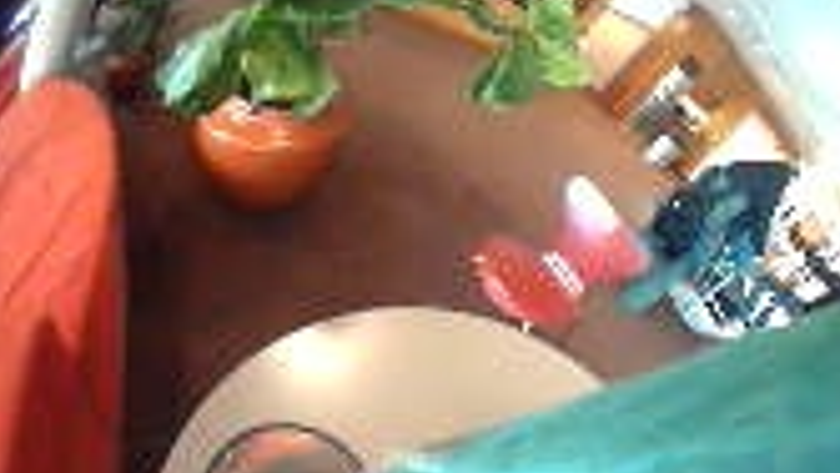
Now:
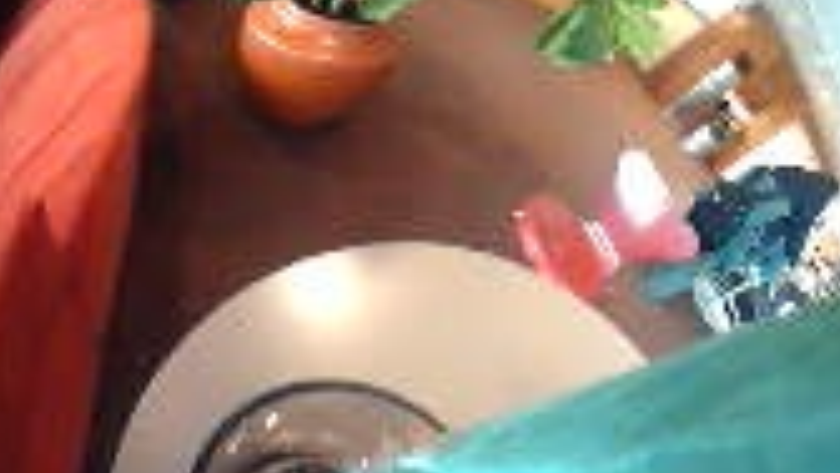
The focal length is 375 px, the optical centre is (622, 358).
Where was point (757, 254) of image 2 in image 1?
[726, 251]
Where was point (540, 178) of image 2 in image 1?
[496, 220]
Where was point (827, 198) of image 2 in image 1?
[786, 185]
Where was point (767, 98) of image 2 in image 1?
[719, 95]
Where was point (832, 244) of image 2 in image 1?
[814, 225]
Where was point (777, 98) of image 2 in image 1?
[729, 93]
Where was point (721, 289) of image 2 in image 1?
[700, 290]
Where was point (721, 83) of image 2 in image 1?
[673, 89]
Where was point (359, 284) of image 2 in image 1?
[323, 353]
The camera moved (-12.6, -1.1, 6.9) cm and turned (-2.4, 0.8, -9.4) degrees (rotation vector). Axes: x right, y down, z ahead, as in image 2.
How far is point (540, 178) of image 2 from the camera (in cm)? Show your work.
In image 1: (496, 220)
Lens distortion: too large to triangulate
Depth by eye ≈ 223.1 cm
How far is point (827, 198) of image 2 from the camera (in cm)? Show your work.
In image 1: (786, 185)
Lens distortion: too large to triangulate
Depth by eye ≈ 220.8 cm
